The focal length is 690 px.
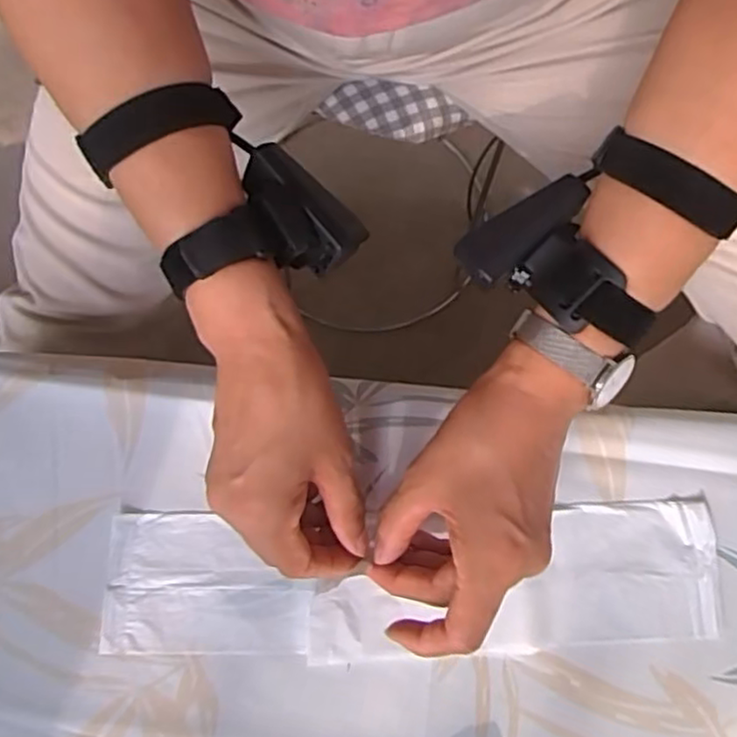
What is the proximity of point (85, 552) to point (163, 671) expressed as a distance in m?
0.082

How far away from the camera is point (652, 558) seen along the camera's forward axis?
414mm

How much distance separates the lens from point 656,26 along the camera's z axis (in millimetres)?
421

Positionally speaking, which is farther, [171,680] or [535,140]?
[535,140]

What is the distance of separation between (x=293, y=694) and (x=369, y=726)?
4.6 cm

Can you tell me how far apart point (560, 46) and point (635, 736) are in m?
0.412

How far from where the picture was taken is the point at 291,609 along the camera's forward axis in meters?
0.401

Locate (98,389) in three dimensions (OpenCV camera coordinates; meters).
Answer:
(-0.168, 0.013, 0.431)

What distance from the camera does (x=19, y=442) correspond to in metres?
0.422

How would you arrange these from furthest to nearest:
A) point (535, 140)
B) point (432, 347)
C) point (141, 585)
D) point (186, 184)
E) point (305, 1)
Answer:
point (432, 347) > point (535, 140) > point (141, 585) > point (305, 1) > point (186, 184)

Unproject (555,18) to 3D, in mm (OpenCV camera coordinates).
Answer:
(114, -214, 423)

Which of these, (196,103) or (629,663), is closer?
(196,103)

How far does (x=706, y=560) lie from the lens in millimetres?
411

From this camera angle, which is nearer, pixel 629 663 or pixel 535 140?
pixel 629 663

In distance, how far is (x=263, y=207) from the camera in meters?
0.337

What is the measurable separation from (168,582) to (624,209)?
0.320 metres

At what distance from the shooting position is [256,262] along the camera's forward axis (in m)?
0.328

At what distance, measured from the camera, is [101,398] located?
16.93 inches

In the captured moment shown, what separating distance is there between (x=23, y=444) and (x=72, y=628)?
113 millimetres

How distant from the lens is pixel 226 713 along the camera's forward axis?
1.269 ft

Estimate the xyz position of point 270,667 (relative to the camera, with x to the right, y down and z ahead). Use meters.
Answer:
(-0.055, 0.170, 0.393)

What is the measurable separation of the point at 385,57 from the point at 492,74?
8.4 cm

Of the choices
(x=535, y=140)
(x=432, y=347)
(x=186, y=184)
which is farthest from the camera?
(x=432, y=347)
